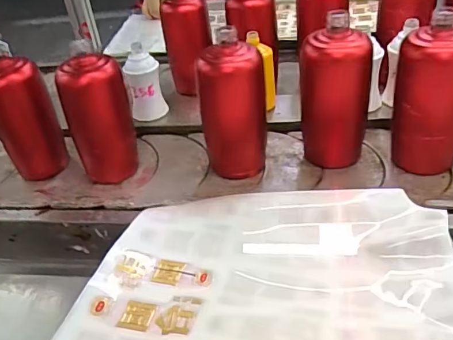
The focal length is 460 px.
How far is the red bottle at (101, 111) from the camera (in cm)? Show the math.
Edges: (78, 39), (115, 184)
Physical size ≈ 20.0 cm
Size in pixels = √((115 - 78)² + (184 - 39)²) = 150 px
Distance from the camera = focal length × physical size / size in pixels = 460 × 20.0 / 150 = 61.3 cm
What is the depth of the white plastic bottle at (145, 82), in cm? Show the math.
Edges: (135, 41), (153, 121)
Physical size ≈ 12.9 cm
Size in pixels = √((153 - 135)² + (121 - 41)²) = 82 px
Distance from the camera = focal length × physical size / size in pixels = 460 × 12.9 / 82 = 72.4 cm
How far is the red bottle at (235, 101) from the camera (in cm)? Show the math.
Edges: (226, 25), (238, 179)
Physical size ≈ 19.3 cm
Size in pixels = √((238 - 226)² + (179 - 25)²) = 154 px
Distance from the camera = focal length × physical size / size in pixels = 460 × 19.3 / 154 = 57.6 cm
